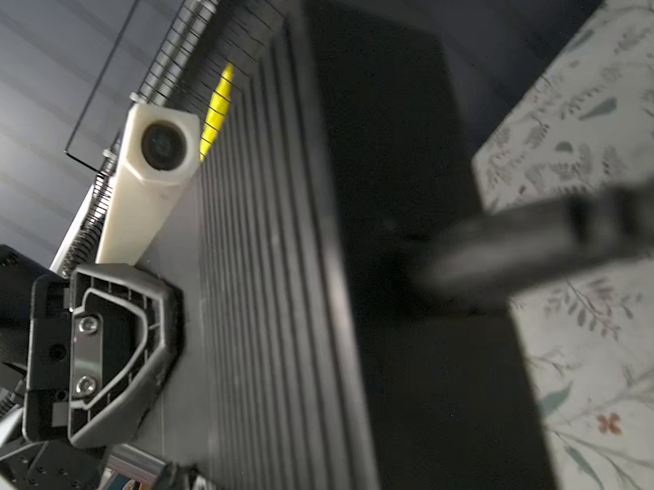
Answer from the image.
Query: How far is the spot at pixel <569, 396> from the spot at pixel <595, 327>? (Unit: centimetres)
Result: roughly 5.1 cm
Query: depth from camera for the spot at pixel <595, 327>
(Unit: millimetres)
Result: roughly 328 mm
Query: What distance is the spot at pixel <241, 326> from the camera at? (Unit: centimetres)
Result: roughly 6.6 cm
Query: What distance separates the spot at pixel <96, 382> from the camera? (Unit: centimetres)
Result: roughly 13.0 cm
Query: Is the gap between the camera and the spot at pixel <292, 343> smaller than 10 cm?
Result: yes
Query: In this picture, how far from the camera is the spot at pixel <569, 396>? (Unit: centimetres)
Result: roughly 31.4 cm
